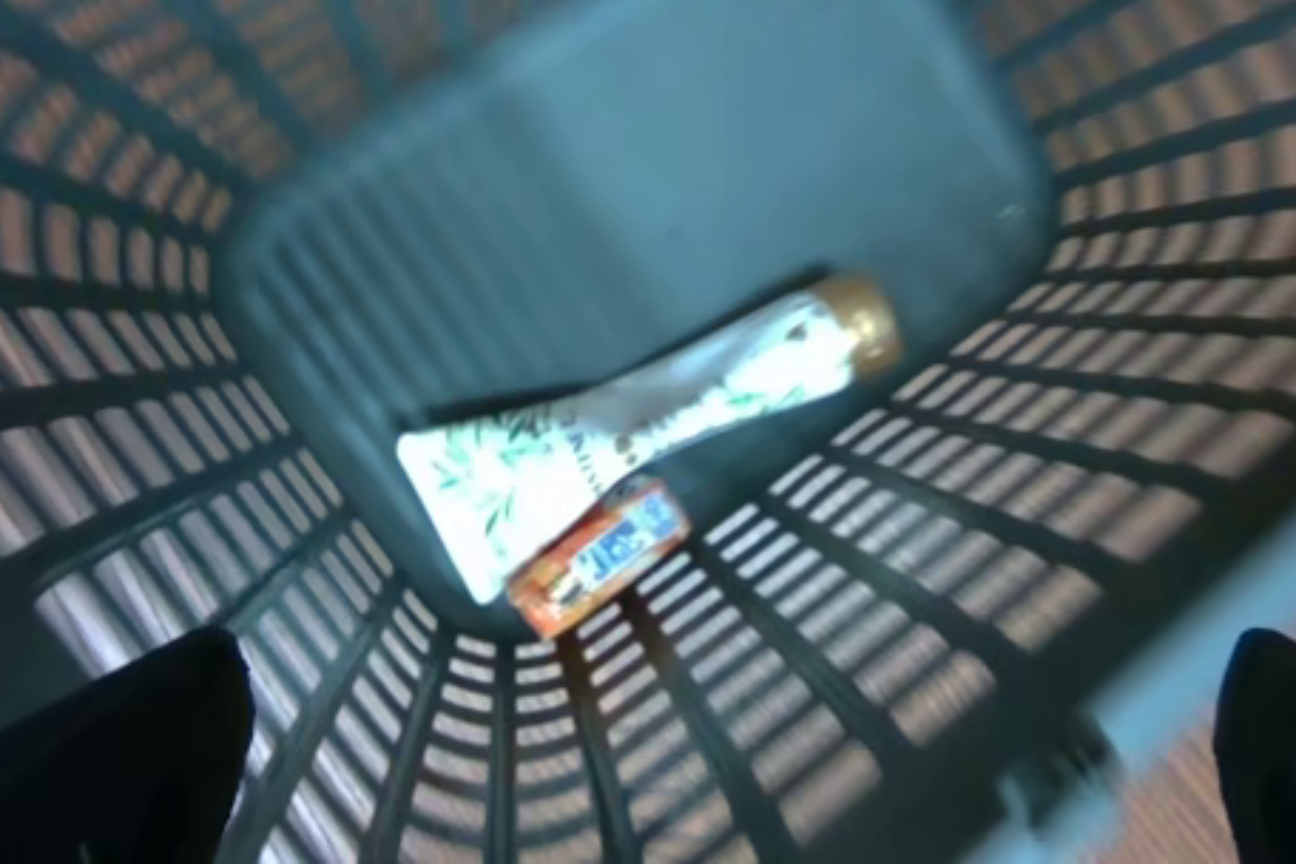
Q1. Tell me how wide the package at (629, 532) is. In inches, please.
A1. 1.2 inches

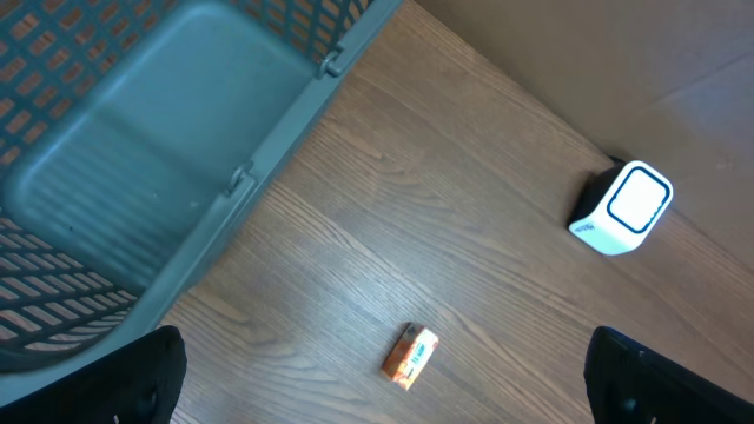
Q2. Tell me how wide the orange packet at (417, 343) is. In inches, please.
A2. 1.7 inches

